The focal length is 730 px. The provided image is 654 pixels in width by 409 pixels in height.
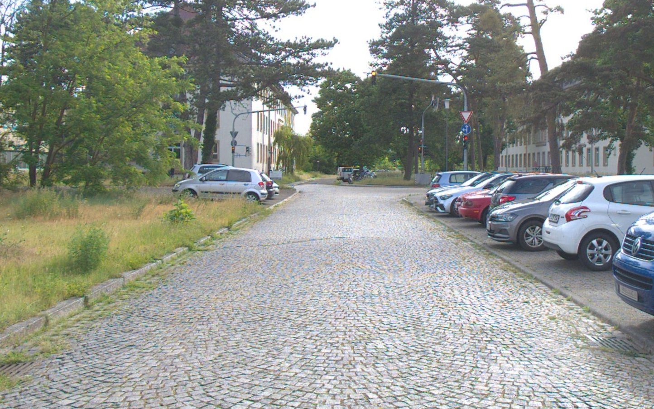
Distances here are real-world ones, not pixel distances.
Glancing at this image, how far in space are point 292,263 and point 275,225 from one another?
7.88 metres

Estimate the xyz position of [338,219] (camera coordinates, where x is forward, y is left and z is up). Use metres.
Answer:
(21.94, -0.34, -0.44)

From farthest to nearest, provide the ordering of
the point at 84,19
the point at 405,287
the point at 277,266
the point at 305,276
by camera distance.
the point at 84,19 > the point at 277,266 > the point at 305,276 > the point at 405,287

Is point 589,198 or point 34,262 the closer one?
point 34,262

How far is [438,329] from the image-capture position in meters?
7.24

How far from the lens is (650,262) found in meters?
6.92

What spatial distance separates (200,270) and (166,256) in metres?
1.71

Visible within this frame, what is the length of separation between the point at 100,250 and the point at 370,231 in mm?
9076

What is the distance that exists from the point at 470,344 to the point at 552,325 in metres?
1.35

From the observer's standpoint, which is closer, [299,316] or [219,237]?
[299,316]

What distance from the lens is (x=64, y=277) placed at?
949cm

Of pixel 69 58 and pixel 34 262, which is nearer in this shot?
pixel 34 262

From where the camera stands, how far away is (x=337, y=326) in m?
7.24

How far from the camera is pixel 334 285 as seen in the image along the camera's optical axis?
962cm

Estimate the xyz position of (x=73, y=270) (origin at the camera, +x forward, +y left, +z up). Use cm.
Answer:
(1004, 339, -83)

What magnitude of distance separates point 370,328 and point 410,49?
65170 mm

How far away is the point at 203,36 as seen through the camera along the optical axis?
47.1 metres

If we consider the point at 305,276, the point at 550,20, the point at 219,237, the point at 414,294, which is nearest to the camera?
the point at 414,294

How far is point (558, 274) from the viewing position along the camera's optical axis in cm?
1138

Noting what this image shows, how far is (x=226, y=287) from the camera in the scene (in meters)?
9.80

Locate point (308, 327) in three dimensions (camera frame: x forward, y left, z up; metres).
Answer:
(7.28, 0.18, -1.16)

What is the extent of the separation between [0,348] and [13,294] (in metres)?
1.77

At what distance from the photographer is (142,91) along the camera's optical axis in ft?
90.0
